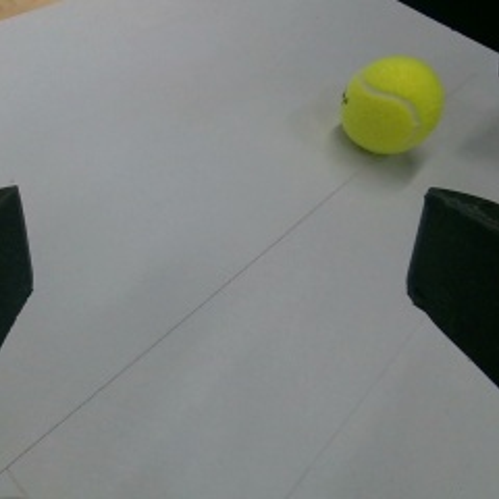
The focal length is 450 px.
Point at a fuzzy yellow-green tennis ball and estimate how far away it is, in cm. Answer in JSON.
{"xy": [391, 102], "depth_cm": 29.2}
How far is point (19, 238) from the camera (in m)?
0.093
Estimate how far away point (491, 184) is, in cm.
33.9
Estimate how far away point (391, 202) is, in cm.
31.2
